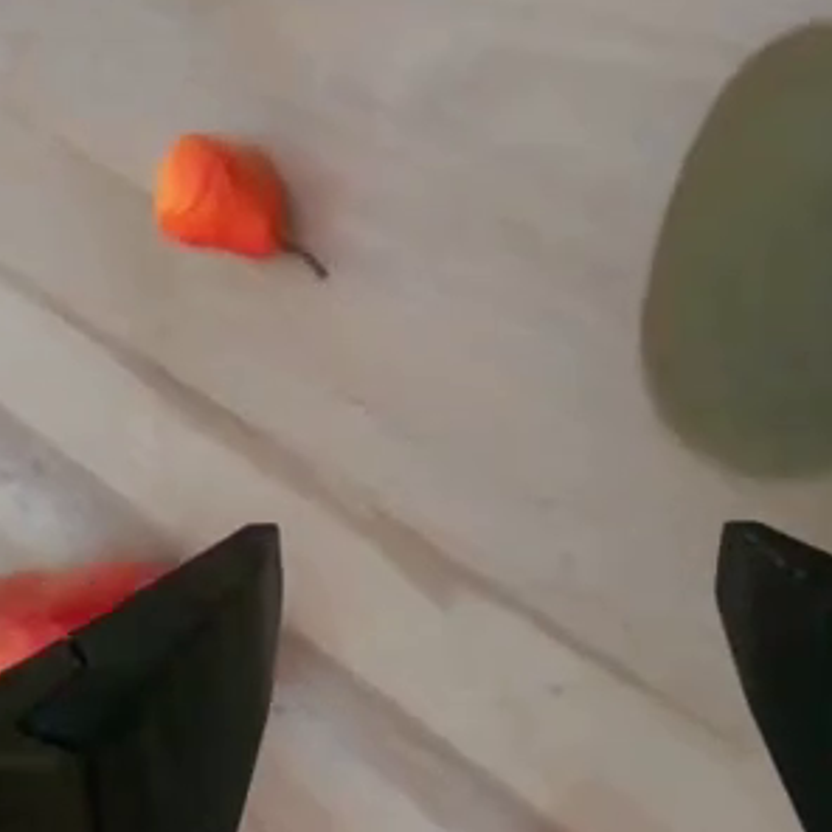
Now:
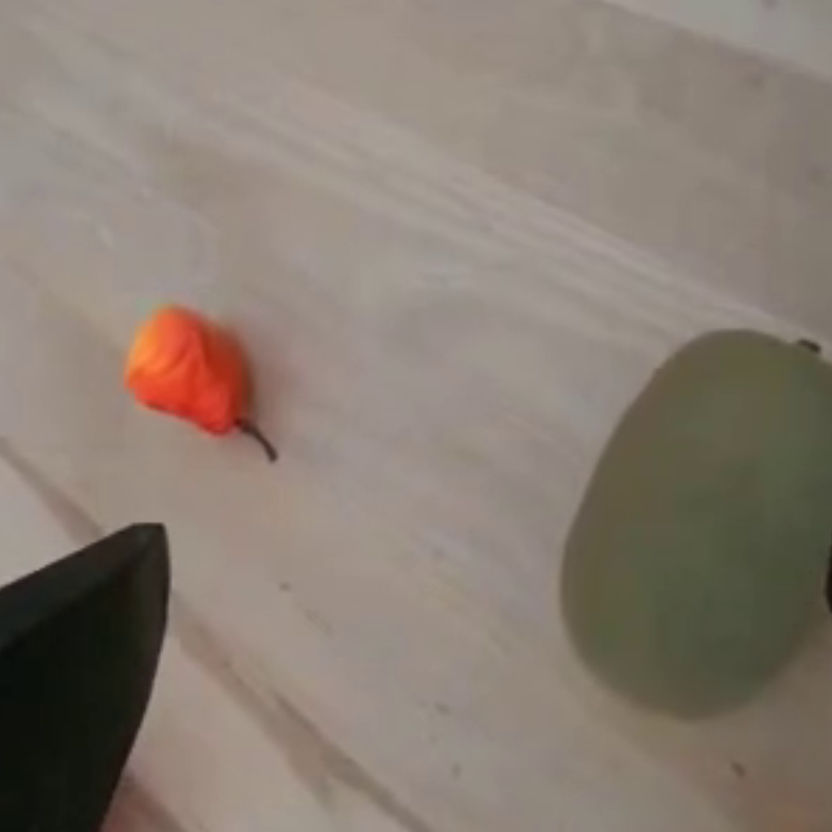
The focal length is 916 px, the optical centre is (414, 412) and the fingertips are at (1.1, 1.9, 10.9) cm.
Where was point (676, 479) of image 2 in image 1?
[756, 218]
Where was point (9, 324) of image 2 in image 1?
[39, 187]
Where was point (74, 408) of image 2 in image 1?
[120, 261]
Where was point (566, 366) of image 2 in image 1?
[618, 109]
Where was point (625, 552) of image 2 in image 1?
[705, 311]
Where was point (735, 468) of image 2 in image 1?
[825, 193]
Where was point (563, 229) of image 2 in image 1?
out of view
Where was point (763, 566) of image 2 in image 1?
out of view
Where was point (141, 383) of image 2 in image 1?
[175, 222]
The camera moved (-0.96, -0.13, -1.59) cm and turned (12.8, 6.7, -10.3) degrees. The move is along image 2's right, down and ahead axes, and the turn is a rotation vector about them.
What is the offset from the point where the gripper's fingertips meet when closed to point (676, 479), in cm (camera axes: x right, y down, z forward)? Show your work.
Match in image 1: (756, 218)
Lens distortion: small
With the camera's turn undone = (756, 218) rotated by (-12.8, -6.7, 10.3) degrees = (644, 479)
Shift in x = 644 - 676 = -32 px
Pixels from centre = 644 - 414 = 230 px
Depth = (focal length * move right - pixels from centre * move ahead) / shift = (916 * (-0.96) - 230 * (-1.59)) / (-32) = (-879.36 - (-365.7)) / (-32) = -513.66 / (-32) = 16.1 cm
Right of the camera = (x - centre x) * depth / focal length = (676 - 414) * 16.1 / 916 = 4.6 cm
Down from the camera = (y - centre y) * depth / focal length = (479 - 412) * 16.1 / 916 = 1.2 cm
Offset = (right, down, depth) - fingertips = (4.6, 1.2, 16.1) - (1.1, 1.9, 10.9) = (3.5, -0.7, 5.2) cm
Would closing now pinch that exact spot? no
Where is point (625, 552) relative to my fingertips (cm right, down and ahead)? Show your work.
Match in image 1: (705, 311)
Lens distortion: small
With the camera's turn undone = (705, 311) rotated by (-12.8, -6.7, 10.3) degrees = (587, 559)
Shift in x = 587 - 625 = -38 px
Pixels from centre = 587 - 414 = 173 px
Depth = (focal length * move right - pixels from centre * move ahead) / shift = (916 * (-0.96) - 173 * (-1.59)) / (-38) = (-879.36 - (-275.07)) / (-38) = -604.29 / (-38) = 15.9 cm
Right of the camera = (x - centre x) * depth / focal length = (625 - 414) * 15.9 / 916 = 3.7 cm
Down from the camera = (y - centre y) * depth / focal length = (552 - 412) * 15.9 / 916 = 2.4 cm
Offset = (right, down, depth) - fingertips = (3.7, 2.4, 15.9) - (1.1, 1.9, 10.9) = (2.6, 0.5, 5.0) cm
Would closing now pinch that exact spot? no
